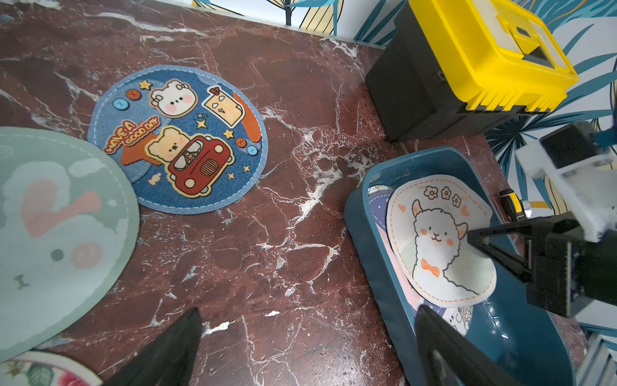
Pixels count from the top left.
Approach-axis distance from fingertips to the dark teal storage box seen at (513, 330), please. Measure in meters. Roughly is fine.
Roughly 0.15 m.
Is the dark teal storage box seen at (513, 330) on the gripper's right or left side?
Confirmed: right.
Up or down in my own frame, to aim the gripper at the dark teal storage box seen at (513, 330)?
It's down in the gripper's frame.
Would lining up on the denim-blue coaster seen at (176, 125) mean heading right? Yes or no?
No
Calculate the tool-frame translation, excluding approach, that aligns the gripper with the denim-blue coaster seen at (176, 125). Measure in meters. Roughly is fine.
Go 0.15 m to the left and 0.04 m up.
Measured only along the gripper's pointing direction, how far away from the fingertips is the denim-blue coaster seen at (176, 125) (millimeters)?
Approx. 195 mm.
